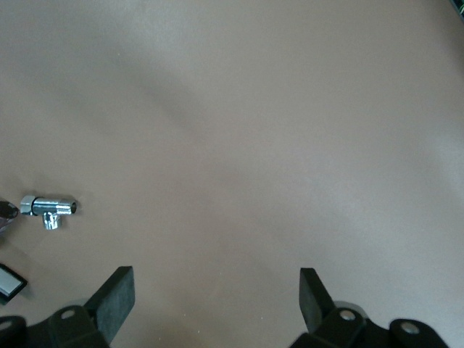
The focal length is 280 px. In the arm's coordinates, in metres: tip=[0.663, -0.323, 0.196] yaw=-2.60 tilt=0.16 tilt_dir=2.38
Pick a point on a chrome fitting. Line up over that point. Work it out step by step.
Chrome fitting: pixel (48, 209)
Going straight down, the gripper lands at: (219, 188)
Offset right in the image ≈ -0.208 m
Offset up in the image ≈ -0.015 m
Image right, in the arm's axes = (cos(yaw), sin(yaw)) = (cos(-2.60), sin(-2.60)) = (-0.857, -0.516)
Image up, in the arm's axes = (-sin(yaw), cos(yaw)) = (0.516, -0.857)
Move = offset right · image right + offset up · image up = -0.208 · (-0.857, -0.516) + (-0.015) · (0.516, -0.857) = (0.171, 0.120) m
New position = tip + move = (0.663, -0.323) + (0.171, 0.120) = (0.834, -0.203) m
Distance to move = √(0.171² + 0.120²) = 0.209 m
Lined up already (within 0.02 m)? 0.209 ≥ 0.02, so no
